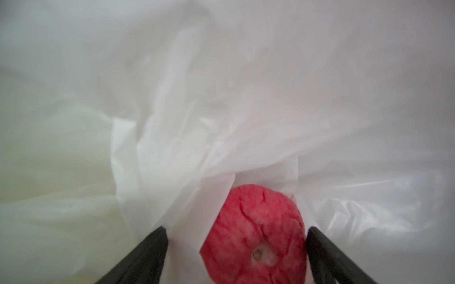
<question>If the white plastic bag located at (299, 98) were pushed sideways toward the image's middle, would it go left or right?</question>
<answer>left</answer>
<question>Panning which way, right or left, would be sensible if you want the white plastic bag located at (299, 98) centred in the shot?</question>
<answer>right</answer>
